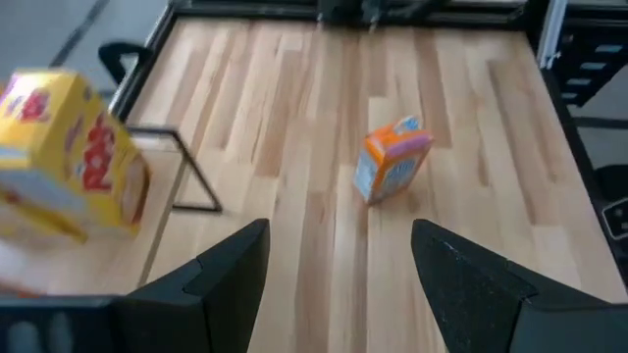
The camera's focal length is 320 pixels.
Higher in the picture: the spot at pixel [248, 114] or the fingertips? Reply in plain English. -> The spot at pixel [248, 114] is higher in the picture.
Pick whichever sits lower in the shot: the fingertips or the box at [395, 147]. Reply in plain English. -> In the shot, the fingertips appear lower than the box at [395, 147].
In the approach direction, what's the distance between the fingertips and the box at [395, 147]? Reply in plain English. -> Approx. 0.243 m.
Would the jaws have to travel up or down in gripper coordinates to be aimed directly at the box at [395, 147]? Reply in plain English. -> The gripper should go down.
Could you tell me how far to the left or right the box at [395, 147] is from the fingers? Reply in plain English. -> Looks like 0.076 m to the right.
